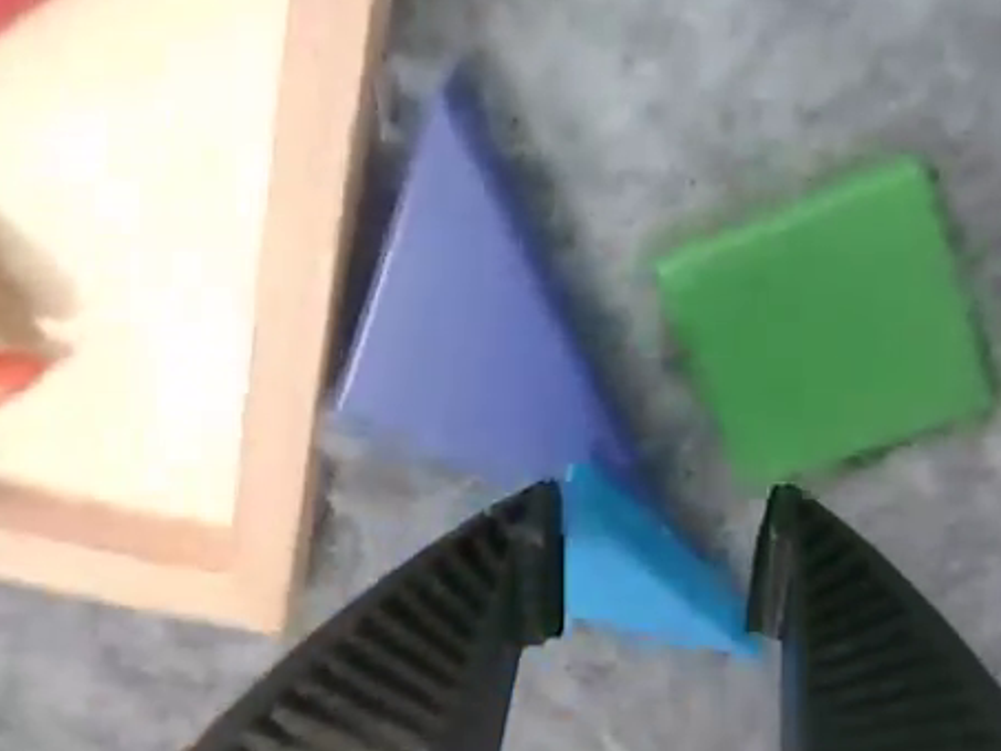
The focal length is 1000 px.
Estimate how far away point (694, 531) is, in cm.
15.1
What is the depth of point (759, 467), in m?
0.141
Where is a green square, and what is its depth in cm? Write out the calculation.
Location: (829, 325)
Edges: (686, 373), (963, 281)
Size in pixels = √((963 − 686)² + (373 − 281)²) = 292 px
Physical size ≈ 3.8 cm
Distance from the camera = focal length × physical size / size in pixels = 1000 × 3.8 / 292 = 13.0 cm
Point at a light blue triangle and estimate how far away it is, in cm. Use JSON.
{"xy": [635, 570], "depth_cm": 13.7}
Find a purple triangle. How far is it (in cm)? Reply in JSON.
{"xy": [471, 325], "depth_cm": 13.1}
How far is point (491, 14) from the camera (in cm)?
12.0
